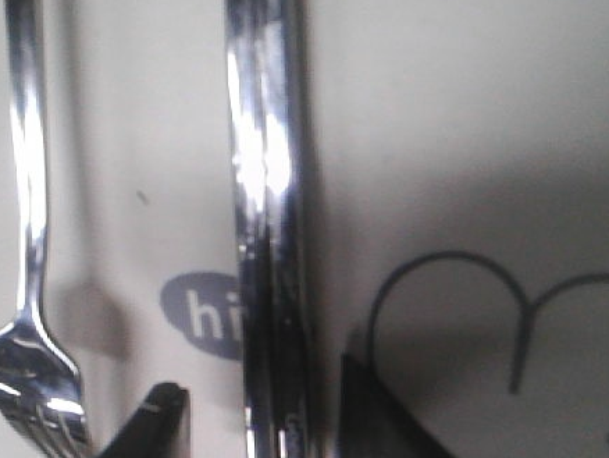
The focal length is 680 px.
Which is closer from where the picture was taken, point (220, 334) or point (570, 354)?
point (570, 354)

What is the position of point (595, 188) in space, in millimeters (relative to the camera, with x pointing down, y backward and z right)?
(-6, -101, 41)

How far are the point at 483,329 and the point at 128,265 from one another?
0.222ft

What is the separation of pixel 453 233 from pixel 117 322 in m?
0.071

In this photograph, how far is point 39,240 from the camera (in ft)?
0.424

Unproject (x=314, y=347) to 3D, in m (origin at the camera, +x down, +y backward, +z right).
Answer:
(0.022, -0.126, 0.002)

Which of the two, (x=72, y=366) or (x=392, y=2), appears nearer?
(x=392, y=2)

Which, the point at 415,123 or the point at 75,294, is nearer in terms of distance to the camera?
the point at 415,123

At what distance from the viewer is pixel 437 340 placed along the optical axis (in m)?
0.117

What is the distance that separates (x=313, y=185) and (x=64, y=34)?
5.3 cm

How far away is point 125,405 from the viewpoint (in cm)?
14.7

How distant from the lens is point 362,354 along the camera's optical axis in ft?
0.404

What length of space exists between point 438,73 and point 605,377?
0.053 metres

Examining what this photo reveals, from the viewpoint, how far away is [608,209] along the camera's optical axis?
101 millimetres

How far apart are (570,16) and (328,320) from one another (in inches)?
2.40

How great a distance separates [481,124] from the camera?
103 mm

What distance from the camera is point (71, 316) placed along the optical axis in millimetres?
143

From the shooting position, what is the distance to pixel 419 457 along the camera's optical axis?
87 millimetres

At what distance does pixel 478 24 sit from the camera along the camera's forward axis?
9.9 cm

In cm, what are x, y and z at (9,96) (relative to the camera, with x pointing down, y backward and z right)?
(-2.5, -12.9, -5.7)

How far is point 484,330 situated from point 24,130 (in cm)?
8.9
